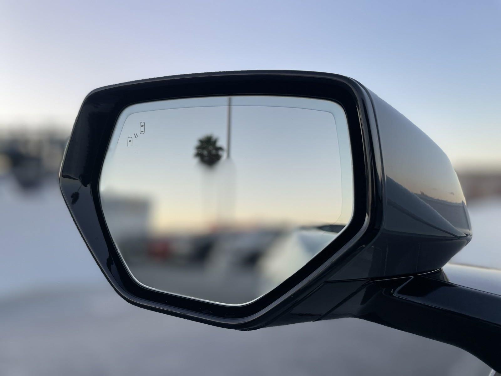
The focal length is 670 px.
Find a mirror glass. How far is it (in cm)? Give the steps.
Position in the image: (225, 192)
Endpoints: (105, 216), (349, 166)
Size in pixels = sqrt((349 - 105)^2 + (216 - 166)^2) = 249 px
Actual size: about 19.0 cm
Distance = focal length * actual size / size in pixels = 670 * 19.0 / 249 = 51.1 cm
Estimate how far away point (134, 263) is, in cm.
56.4
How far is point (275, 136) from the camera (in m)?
0.476
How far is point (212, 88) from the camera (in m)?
0.495
